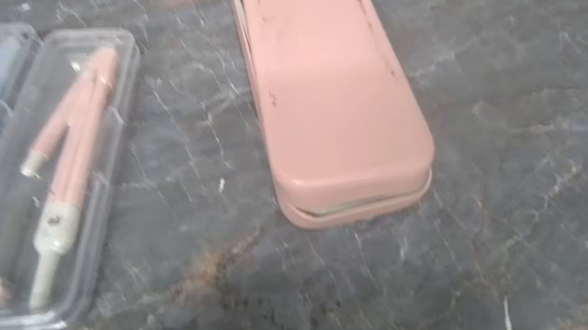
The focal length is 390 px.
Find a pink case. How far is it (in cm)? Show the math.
Position in the image: (333, 76)
Edges: (253, 95), (399, 61)
Apparent span = sqrt((399 - 253)**2 + (95 - 61)**2) = 150 px
Actual span ~ 7.2 cm
Distance = focal length * actual span / apparent span = 390 * 7.2 / 150 = 18.7 cm
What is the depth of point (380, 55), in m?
0.192
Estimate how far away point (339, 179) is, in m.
0.154
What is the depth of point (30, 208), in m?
0.161
